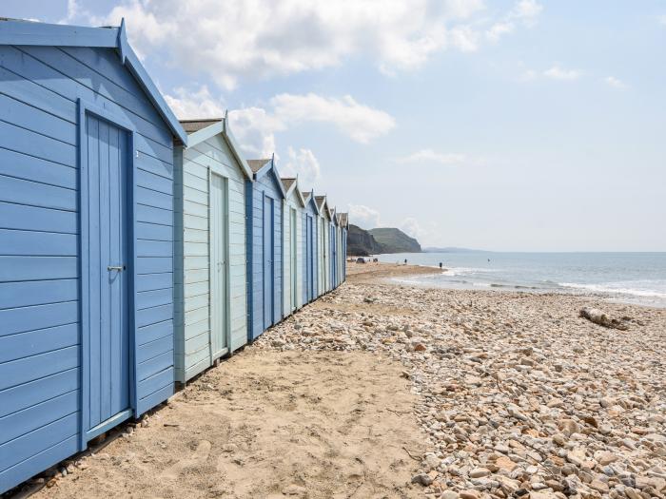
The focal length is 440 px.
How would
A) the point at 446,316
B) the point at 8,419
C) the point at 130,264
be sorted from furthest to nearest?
the point at 446,316
the point at 130,264
the point at 8,419

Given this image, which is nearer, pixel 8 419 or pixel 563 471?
pixel 8 419

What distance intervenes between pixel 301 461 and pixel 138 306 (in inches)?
88.2

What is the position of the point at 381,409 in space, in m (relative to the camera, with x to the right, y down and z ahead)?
(0.59, 1.92, 5.26)

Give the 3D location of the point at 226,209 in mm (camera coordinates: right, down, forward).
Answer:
(-1750, -659, 7238)

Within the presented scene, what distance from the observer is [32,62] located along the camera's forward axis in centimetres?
327

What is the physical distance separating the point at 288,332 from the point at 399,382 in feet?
12.6

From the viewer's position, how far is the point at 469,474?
3.76 metres

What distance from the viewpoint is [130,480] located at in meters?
3.57

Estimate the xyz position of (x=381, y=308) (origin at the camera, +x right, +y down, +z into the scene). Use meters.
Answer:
(1.56, 1.87, 13.94)

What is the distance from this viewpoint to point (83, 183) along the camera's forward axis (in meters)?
3.73

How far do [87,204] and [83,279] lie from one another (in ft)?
2.14

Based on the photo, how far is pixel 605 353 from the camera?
955cm

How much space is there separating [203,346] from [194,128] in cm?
310

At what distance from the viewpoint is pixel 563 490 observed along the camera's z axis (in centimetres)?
358

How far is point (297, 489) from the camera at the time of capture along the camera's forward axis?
3520 millimetres

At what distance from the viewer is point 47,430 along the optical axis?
11.0 feet

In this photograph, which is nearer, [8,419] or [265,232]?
[8,419]

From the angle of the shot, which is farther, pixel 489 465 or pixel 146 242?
pixel 146 242

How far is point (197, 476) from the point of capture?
12.0ft

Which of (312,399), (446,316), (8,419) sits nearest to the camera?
(8,419)

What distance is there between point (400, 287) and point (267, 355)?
54.9ft

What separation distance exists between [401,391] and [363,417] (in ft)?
3.48
